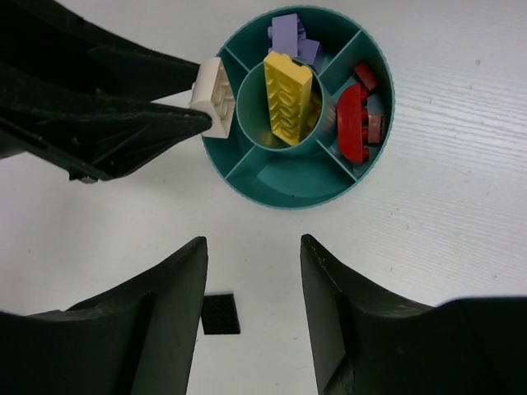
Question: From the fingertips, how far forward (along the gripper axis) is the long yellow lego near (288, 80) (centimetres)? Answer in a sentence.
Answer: For the fingertips to be even with the long yellow lego near (288, 80), the arm must advance 11.1 centimetres.

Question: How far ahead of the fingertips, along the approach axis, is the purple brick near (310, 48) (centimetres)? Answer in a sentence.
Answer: The approach-axis offset between the TCP and the purple brick near (310, 48) is 18.1 centimetres.

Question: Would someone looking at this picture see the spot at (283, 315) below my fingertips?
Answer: Yes.

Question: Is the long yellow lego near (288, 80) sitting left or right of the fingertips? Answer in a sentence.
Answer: The lateral correction needed for the long yellow lego near (288, 80) is to the right.

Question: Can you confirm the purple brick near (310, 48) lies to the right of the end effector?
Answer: Yes

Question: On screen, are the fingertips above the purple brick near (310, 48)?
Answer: No.

